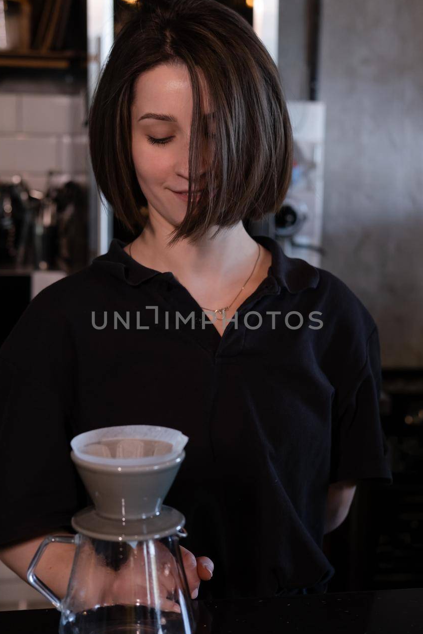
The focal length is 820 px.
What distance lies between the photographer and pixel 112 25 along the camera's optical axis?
2442 mm

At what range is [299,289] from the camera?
131cm

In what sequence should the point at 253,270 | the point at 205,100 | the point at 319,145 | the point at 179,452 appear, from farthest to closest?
the point at 319,145 > the point at 253,270 > the point at 205,100 > the point at 179,452

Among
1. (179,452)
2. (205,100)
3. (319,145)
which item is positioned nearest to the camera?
(179,452)

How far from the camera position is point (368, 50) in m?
3.23

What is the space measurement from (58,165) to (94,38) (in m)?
0.75

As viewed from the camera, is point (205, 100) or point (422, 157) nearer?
point (205, 100)

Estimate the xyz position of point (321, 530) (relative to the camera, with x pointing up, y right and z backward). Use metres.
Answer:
(-0.35, 0.18, -1.36)

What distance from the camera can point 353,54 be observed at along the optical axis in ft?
10.6

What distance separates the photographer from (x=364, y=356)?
1367mm

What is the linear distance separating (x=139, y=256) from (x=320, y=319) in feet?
1.02

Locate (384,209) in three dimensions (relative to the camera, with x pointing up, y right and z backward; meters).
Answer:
(0.43, 0.70, -3.33)

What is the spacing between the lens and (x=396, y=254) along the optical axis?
336cm

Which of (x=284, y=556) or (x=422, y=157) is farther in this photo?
(x=422, y=157)

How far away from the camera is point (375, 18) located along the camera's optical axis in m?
3.22

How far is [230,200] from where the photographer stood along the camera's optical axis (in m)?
1.17

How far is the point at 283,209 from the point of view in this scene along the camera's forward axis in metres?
2.82

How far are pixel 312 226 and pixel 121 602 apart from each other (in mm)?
2195

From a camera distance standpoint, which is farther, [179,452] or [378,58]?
[378,58]

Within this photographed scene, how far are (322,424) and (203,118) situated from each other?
51 cm

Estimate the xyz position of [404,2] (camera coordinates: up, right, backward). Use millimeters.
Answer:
(1234, 758, -3230)

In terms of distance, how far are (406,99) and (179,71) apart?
7.64 feet

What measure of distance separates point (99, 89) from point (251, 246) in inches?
14.0
